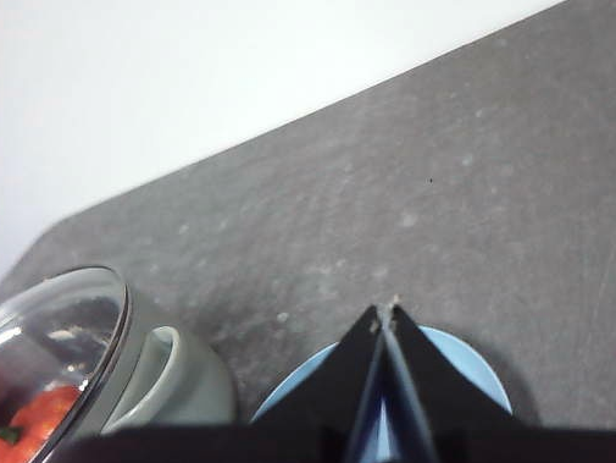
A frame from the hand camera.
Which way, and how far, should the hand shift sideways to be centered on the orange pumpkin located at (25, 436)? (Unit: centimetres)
left by 23.6 cm
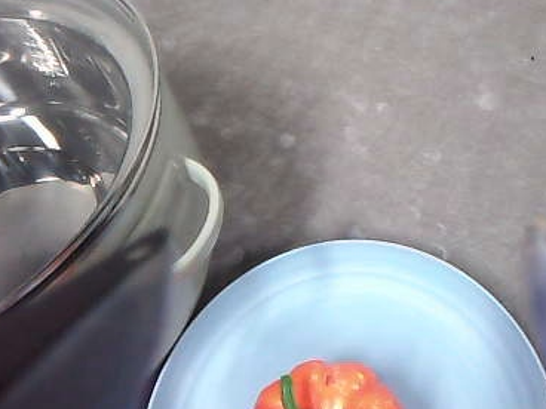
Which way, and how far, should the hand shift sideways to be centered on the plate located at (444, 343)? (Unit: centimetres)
right by 5.1 cm
